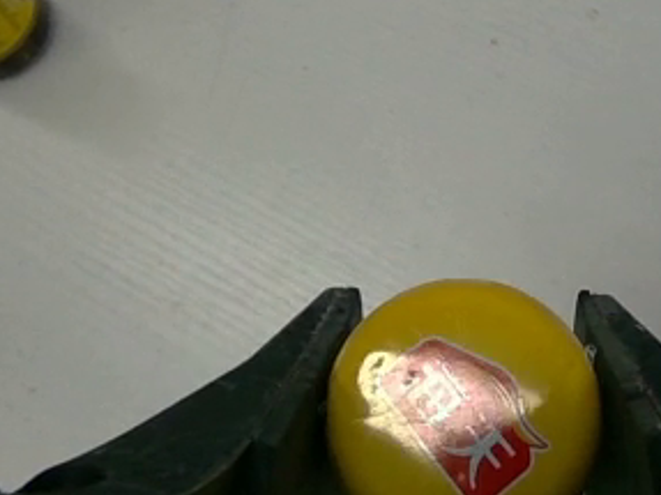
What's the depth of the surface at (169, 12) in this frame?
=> About 13.7 inches from the camera.
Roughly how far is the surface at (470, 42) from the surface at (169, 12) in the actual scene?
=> About 4.5 inches.
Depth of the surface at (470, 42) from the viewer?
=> Roughly 13.0 inches.
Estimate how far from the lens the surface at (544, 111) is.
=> Looks like 12.5 inches.
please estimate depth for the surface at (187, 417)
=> It's roughly 3.8 inches from the lens.
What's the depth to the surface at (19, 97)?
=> 13.6 inches, roughly.
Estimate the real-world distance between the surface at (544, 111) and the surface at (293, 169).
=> Close to 3.6 inches.
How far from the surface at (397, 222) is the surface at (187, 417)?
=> The distance is about 8.8 inches.
